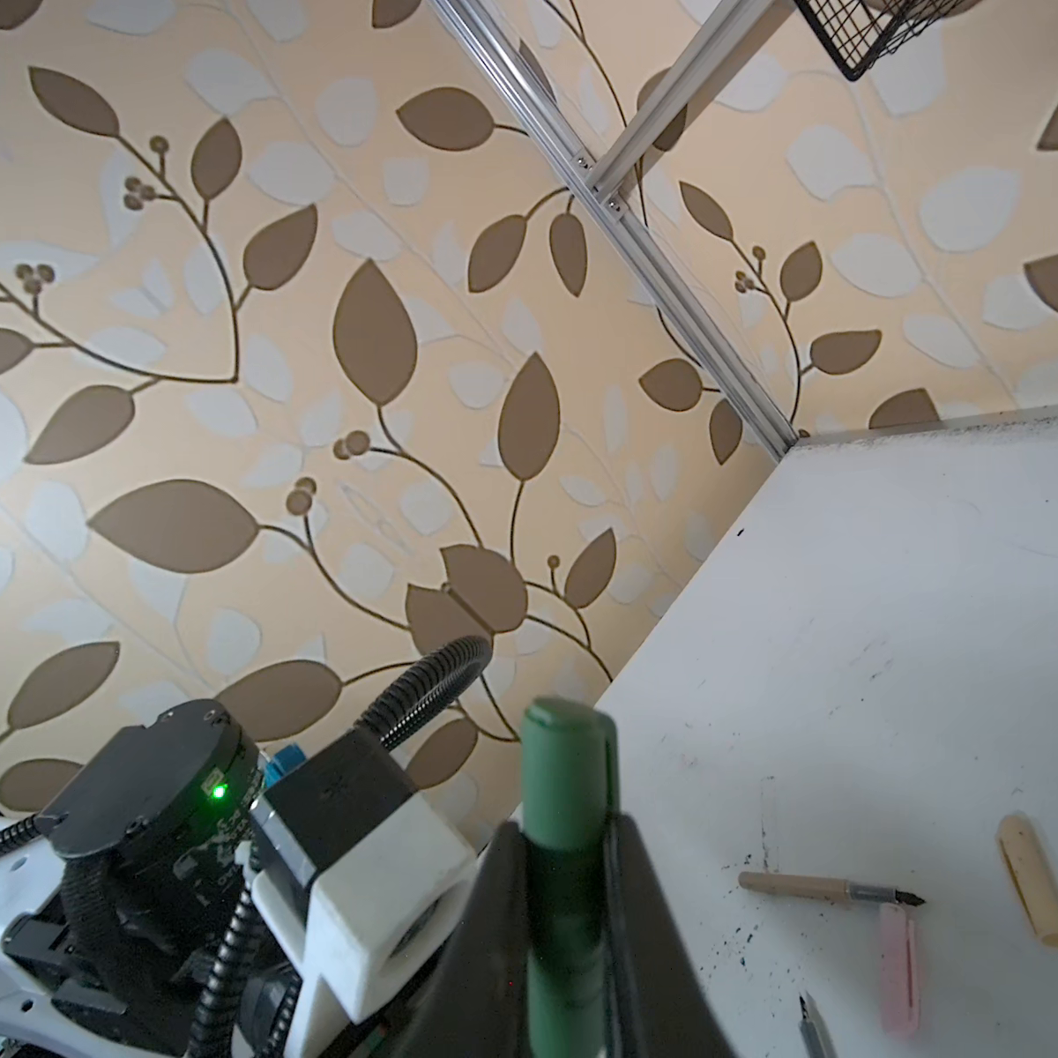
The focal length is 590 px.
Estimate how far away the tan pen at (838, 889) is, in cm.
37.5
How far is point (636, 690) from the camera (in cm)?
68.5
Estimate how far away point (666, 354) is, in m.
0.836
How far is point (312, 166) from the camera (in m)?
0.675
